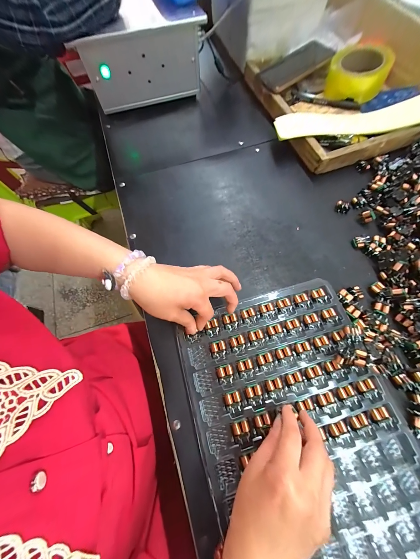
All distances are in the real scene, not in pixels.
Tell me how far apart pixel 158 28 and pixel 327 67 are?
0.37 meters

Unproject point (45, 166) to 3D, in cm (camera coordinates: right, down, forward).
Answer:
(-47.2, -32.4, 58.7)

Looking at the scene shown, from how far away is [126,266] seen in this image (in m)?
0.22

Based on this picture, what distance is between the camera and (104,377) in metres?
0.30

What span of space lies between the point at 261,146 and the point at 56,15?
0.40 metres

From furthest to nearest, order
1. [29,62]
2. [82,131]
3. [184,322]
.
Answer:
[82,131] → [29,62] → [184,322]

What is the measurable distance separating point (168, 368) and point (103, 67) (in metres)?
0.56

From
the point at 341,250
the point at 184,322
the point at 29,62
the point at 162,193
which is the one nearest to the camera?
the point at 184,322

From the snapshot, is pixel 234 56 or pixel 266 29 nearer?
pixel 266 29

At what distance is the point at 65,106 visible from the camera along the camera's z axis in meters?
0.55

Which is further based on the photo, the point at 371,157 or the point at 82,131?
the point at 82,131

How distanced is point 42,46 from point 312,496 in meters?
0.67

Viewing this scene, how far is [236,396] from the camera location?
0.26 meters

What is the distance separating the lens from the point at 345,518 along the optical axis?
0.730ft

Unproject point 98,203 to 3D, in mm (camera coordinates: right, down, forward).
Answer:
(-400, -272, 735)

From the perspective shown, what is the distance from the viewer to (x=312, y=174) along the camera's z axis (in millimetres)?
417

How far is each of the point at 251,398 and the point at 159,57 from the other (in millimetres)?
632

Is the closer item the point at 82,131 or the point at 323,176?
the point at 323,176

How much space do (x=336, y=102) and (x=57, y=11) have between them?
1.741ft

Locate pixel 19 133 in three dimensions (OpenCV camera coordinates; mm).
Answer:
(-480, -369, 517)

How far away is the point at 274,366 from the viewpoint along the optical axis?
270 mm

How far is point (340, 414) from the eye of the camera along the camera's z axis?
0.808ft

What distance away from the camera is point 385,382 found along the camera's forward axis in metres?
0.27
